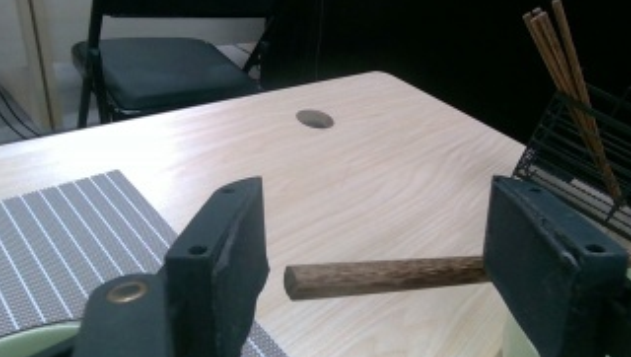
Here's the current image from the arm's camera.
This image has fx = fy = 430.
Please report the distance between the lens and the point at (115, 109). 0.95 m
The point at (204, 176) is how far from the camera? 0.41 m
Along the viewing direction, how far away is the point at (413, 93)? 0.70 m
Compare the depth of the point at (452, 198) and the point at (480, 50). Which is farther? The point at (480, 50)
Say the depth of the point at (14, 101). 1.40 m
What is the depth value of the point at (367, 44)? 1.47 m
